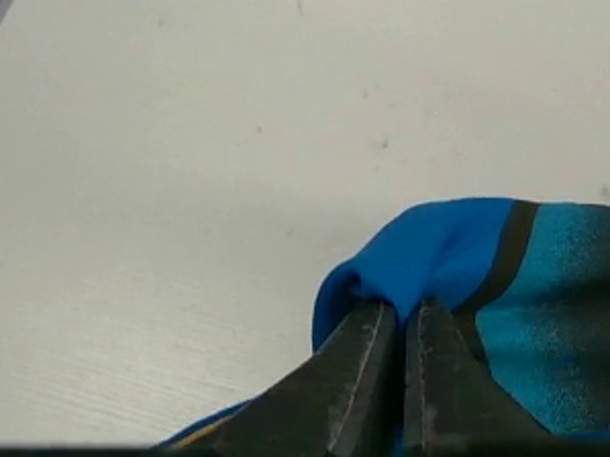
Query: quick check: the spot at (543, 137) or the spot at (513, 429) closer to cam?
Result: Closer: the spot at (513, 429)
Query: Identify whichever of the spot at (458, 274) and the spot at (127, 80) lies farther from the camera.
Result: The spot at (127, 80) is more distant.
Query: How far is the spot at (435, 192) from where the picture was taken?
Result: Somewhere near 23.7 inches.
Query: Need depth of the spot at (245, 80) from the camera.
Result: About 23.9 inches from the camera.
